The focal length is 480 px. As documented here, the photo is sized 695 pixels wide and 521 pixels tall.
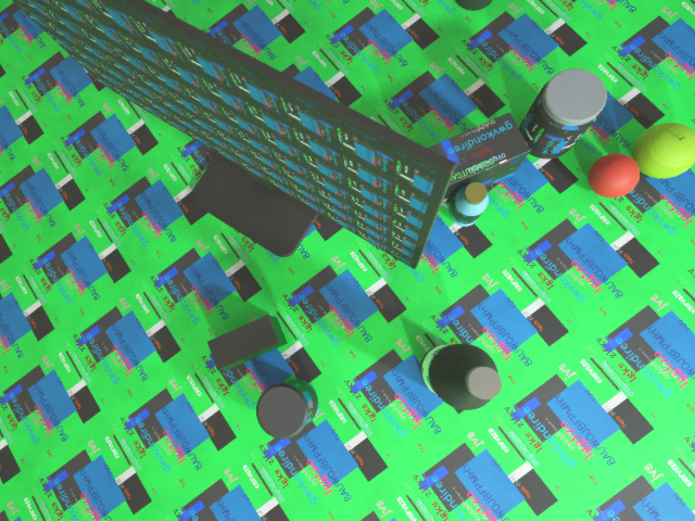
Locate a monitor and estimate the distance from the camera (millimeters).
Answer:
(257,130), 472 millimeters

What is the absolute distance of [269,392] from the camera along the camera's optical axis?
2.152 ft

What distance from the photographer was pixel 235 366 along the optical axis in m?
0.773

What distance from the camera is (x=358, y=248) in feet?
2.614

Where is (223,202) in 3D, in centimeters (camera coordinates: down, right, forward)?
(-10.2, -21.8, 82.0)

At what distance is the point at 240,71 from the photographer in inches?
13.71

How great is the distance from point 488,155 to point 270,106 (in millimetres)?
416

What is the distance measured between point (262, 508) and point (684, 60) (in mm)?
983

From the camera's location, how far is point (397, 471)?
72.9 cm

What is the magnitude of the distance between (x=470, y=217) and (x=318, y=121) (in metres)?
0.441

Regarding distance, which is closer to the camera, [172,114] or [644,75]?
[172,114]

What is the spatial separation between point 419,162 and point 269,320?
46.1 cm

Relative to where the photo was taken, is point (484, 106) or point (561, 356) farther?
point (484, 106)

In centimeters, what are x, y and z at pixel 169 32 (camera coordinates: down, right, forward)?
(-17.6, -13.7, 35.7)

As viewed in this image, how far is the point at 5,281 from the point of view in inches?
32.85

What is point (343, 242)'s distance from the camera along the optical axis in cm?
80.0

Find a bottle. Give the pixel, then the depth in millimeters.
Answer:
[460, 376], 502 millimeters

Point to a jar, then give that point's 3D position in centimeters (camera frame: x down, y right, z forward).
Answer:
(563, 112), at (-20.3, 29.4, 67.8)

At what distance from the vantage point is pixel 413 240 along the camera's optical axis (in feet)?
1.704

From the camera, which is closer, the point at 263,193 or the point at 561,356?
the point at 561,356
